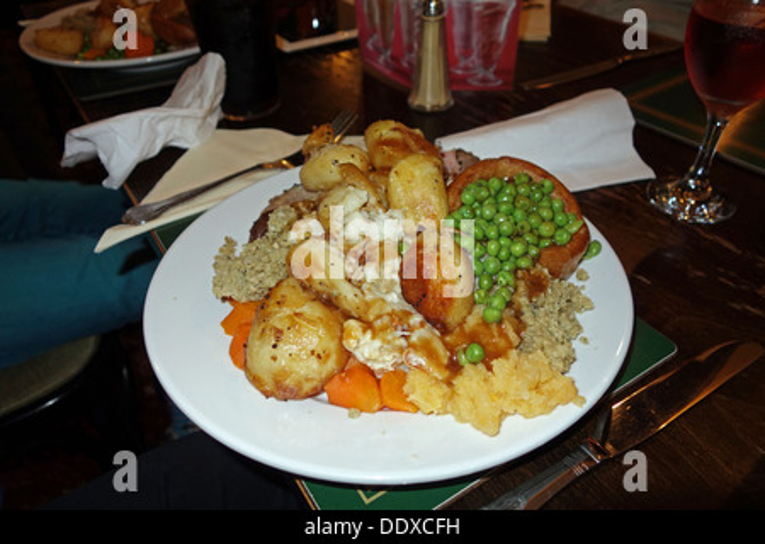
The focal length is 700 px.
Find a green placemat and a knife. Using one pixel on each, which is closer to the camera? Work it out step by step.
Green placemat: pixel (451, 492), depth ≈ 34.3 cm
Knife: pixel (597, 67), depth ≈ 68.9 cm
Depths: 34.3 < 68.9
Closer: green placemat
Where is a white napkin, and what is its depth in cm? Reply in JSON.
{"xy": [566, 140], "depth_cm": 54.7}
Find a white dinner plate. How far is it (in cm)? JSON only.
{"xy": [332, 425], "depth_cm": 34.4}
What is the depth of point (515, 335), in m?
0.38
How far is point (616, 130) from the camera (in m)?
0.55
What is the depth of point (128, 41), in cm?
72.5
